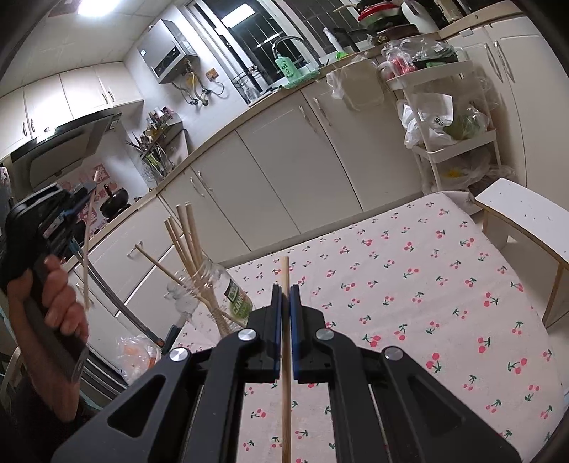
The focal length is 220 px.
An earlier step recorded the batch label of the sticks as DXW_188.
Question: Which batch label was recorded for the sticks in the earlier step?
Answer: The batch label recorded for the sticks was DXW_188.

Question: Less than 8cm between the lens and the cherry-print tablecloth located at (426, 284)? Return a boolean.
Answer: False

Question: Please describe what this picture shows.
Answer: The picture shows a tilted view of a kitchen with white cabinets, in which a black gripper holds a thin wooden stick in front of a table covered with a red-and-white patterned cloth, while a hand holds another black device at the left.

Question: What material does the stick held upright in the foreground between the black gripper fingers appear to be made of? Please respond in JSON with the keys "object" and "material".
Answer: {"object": "stick", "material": "wood"}

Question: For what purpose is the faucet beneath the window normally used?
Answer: A faucet is normally used to dispense and control the flow of water at a sink.

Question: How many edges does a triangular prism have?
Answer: A triangular prism has nine edges.

